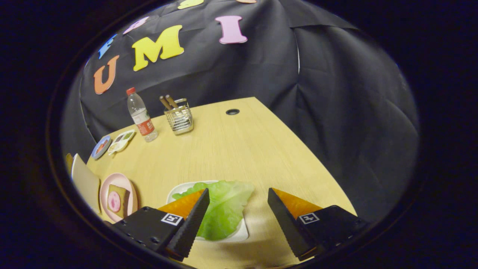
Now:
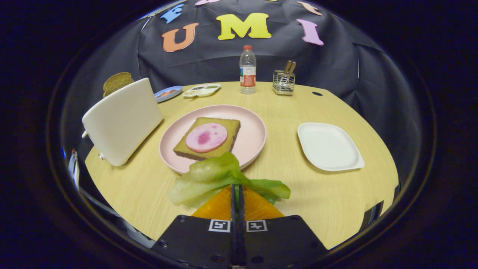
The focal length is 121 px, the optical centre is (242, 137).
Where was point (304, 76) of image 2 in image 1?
[227, 87]
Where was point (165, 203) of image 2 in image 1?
out of view
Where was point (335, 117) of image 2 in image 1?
[233, 154]
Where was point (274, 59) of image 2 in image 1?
[187, 78]
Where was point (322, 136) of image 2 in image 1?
hidden
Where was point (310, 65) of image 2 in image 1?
[232, 71]
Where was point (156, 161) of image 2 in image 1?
out of view
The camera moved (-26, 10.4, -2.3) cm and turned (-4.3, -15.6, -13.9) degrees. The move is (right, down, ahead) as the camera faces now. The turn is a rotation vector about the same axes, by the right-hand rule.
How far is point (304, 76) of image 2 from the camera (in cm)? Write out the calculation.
In image 1: (227, 87)
Lens distortion: too large to triangulate
Depth by eye ~ 65.8 cm
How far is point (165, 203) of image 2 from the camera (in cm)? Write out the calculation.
In image 1: out of view, so can't triangulate
Depth by eye ~ 12.7 cm
